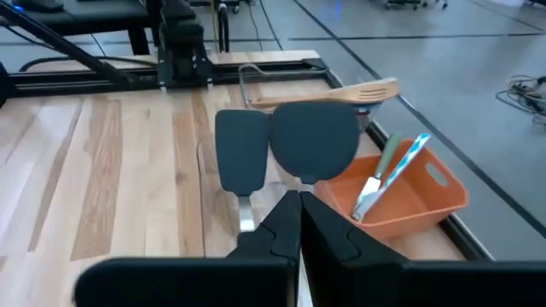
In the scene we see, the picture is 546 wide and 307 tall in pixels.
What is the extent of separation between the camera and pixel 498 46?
12.025 feet

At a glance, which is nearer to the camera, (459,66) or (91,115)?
(91,115)

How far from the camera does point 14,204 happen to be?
1.321 ft

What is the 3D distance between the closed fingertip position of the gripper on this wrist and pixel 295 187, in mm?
375

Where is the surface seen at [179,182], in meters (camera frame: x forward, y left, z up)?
(0.462, 0.156, -0.047)

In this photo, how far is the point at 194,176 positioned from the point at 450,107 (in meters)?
2.618

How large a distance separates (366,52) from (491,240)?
2290 mm

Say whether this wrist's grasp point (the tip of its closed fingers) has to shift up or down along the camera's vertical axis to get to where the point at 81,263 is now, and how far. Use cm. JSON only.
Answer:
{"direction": "down", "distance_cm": 12.1}

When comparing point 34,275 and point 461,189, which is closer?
point 34,275

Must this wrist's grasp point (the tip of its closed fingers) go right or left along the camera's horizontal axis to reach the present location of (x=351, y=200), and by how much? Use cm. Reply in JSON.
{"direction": "right", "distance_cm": 12.0}

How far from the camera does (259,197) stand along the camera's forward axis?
1.501 feet

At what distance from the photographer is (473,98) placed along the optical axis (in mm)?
2595

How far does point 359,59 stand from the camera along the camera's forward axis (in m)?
2.951

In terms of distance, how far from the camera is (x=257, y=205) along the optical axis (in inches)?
17.53

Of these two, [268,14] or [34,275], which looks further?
[268,14]

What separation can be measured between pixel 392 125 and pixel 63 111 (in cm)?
208.9

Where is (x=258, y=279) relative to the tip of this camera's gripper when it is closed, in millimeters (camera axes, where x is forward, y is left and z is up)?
(-74, 12, 3)

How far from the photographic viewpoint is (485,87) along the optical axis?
9.113ft

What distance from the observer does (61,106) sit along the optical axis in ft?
1.887

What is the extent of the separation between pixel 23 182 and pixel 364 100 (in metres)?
0.566

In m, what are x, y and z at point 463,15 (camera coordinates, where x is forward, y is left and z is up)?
(4.414, -3.042, 2.220)

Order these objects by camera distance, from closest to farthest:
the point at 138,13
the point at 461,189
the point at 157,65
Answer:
the point at 461,189
the point at 157,65
the point at 138,13

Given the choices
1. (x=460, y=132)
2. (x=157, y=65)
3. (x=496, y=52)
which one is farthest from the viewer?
(x=496, y=52)

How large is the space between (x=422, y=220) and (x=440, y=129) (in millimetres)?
2130

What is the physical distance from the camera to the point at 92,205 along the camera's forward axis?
0.414 metres

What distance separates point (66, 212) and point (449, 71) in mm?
3508

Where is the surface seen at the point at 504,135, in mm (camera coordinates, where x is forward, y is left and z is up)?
(2203, -1845, 155)
